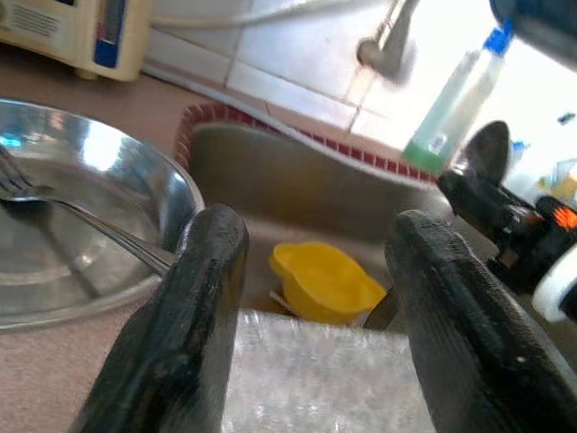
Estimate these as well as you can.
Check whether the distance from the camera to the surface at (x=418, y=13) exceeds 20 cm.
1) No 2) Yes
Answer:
2
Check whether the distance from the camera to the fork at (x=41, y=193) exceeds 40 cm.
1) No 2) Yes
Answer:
1
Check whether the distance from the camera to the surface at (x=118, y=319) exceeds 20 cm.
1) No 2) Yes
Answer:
1
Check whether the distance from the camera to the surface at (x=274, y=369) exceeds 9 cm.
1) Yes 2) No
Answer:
1
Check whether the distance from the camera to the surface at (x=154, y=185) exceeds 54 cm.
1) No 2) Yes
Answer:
1
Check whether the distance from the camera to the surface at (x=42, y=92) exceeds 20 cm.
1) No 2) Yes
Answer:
2
